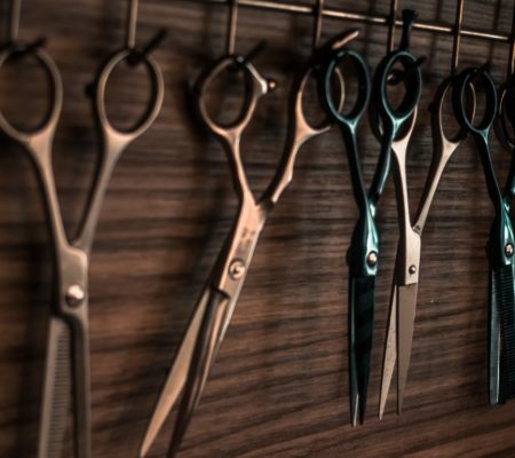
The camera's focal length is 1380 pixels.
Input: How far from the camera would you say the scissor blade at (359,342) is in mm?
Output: 558 mm
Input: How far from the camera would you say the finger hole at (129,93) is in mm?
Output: 519 mm
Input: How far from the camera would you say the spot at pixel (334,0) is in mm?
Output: 567 mm
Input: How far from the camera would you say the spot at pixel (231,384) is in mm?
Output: 569 mm
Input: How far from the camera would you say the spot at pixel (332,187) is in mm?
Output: 585 mm
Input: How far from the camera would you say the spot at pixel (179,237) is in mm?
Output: 544 mm
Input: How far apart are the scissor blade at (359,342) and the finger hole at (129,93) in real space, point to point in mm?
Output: 138 mm
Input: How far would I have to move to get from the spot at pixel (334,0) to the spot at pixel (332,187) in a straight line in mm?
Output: 78 mm
